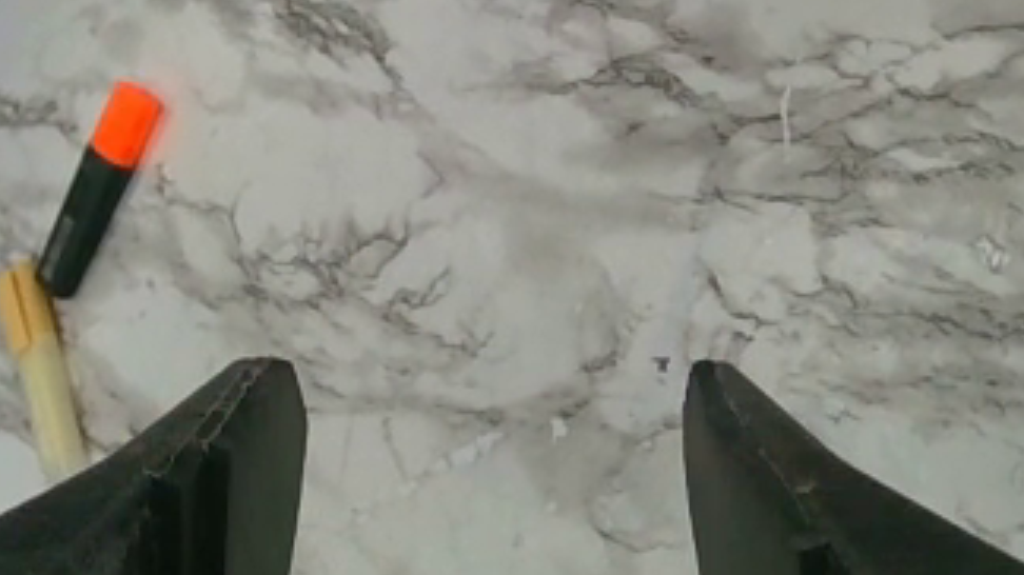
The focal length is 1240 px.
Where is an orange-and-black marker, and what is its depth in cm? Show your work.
Pixel: (128, 124)
Edges: (48, 285), (144, 89)
Size in pixels = √((144 − 48)² + (285 − 89)²) = 218 px
True size ≈ 10.4 cm
Distance = focal length × true size / size in pixels = 1240 × 10.4 / 218 = 59.2 cm
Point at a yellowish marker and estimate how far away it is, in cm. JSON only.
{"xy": [23, 301], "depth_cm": 58.6}
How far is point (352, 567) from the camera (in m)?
0.487
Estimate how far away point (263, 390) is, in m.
0.132
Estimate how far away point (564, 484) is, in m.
0.444
